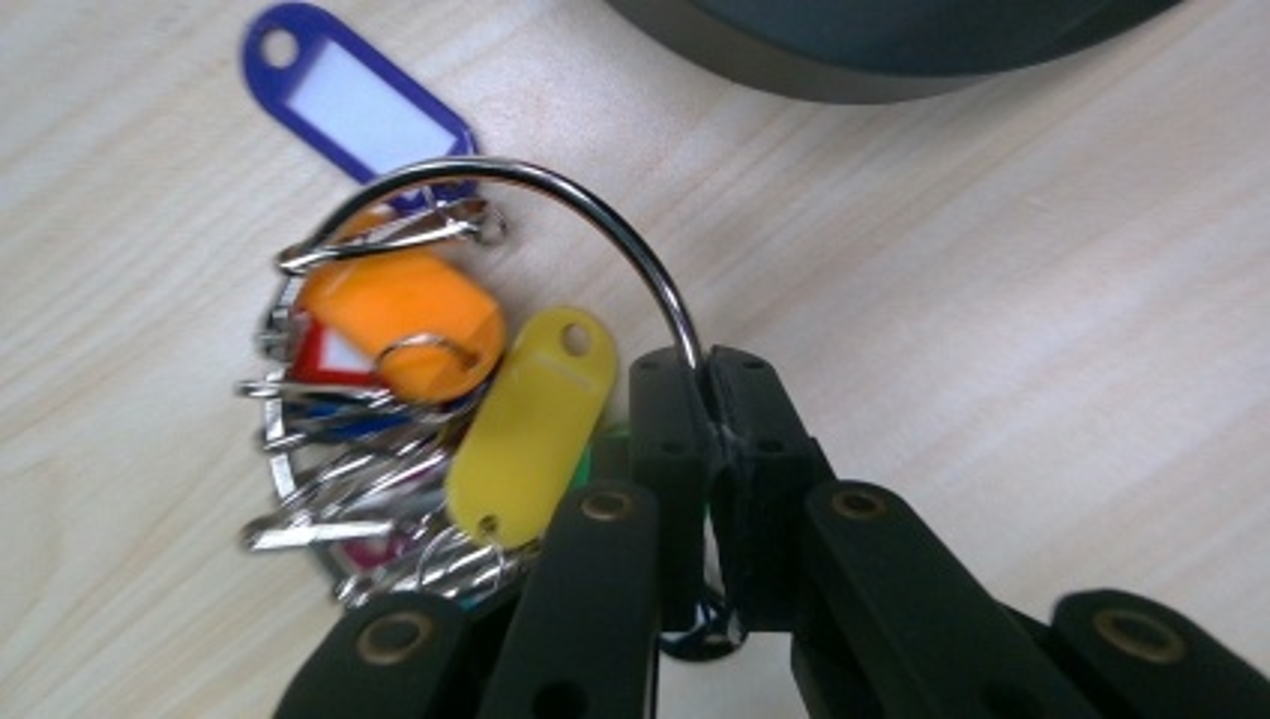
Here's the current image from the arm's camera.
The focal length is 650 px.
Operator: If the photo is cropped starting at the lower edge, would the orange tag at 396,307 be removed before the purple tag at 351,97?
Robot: yes
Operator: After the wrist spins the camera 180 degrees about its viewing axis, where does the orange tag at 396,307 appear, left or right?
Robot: right
